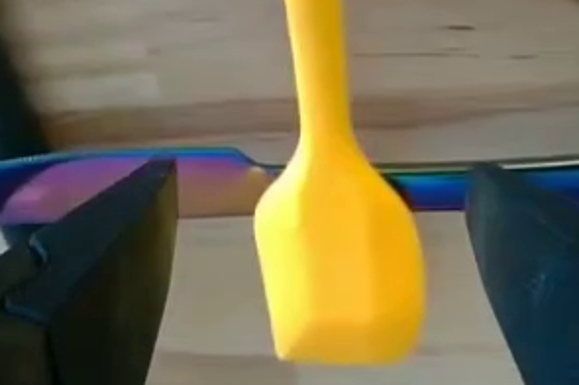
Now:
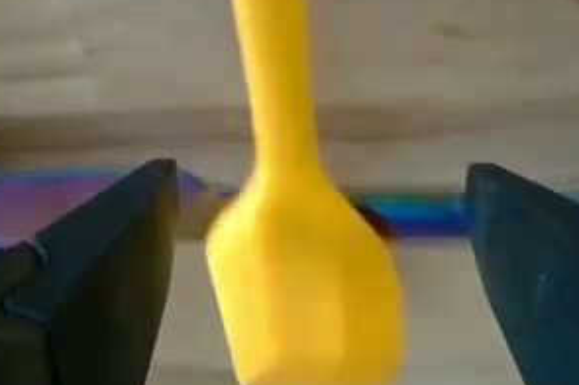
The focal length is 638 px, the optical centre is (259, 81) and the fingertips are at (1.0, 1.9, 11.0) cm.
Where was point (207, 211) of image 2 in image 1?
[256, 185]
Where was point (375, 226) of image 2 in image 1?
[404, 201]
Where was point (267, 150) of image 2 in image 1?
[310, 131]
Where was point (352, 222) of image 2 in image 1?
[382, 198]
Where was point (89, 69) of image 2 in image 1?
[152, 67]
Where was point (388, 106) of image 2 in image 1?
[413, 94]
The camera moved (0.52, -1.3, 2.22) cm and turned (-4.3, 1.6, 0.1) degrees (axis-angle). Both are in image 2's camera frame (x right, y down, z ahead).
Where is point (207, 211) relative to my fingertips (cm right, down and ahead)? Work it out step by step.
In image 1: (256, 185)
Lens distortion: small
With the camera's turn undone = (256, 185) rotated by (4.3, -1.6, -0.1) degrees = (238, 136)
Parallax in y = 136 - 211 = -75 px
Pixels from centre = 136 - 81 = 55 px
Depth = (focal length · move down - pixels from centre · move ahead) / parallax = (638 · (-1.3) - 55 · 2.22) / (-75) = (-829.4 - 122.1) / (-75) = -951.5 / (-75) = 12.7 cm
Right of the camera = (x - centre x) · depth / focal length = (207 - 259) · 12.7 / 638 = -1.0 cm
Down from the camera = (y - centre y) · depth / focal length = (211 - 81) · 12.7 / 638 = 2.6 cm
From the fingertips = (right, down, depth) - fingertips = (-1.0, 2.6, 12.7) - (1.0, 1.9, 11.0) = (-2.0, 0.7, 1.7) cm
Between the fingers? maybe
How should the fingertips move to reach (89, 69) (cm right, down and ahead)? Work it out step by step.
In image 1: (152, 67)
Lens distortion: small
With the camera's turn undone = (152, 67) rotated by (4.3, -1.6, -0.1) degrees = (133, 19)
Parallax in y = 19 - 69 = -50 px
Pixels from centre = 19 - 81 = -62 px
Depth = (focal length · move down - pixels from centre · move ahead) / parallax = (638 · (-1.3) - (-62) · 2.22) / (-50) = (-829.4 - (-137.64)) / (-50) = -691.76 / (-50) = 13.8 cm
Right of the camera = (x - centre x) · depth / focal length = (89 - 259) · 13.8 / 638 = -3.7 cm
Down from the camera = (y - centre y) · depth / focal length = (69 - 81) · 13.8 / 638 = -0.3 cm
From the fingertips = (right, down, depth) - fingertips = (-3.7, -0.3, 13.8) - (1.0, 1.9, 11.0) = (-4.7, -2.2, 2.8) cm
Between the fingers? no
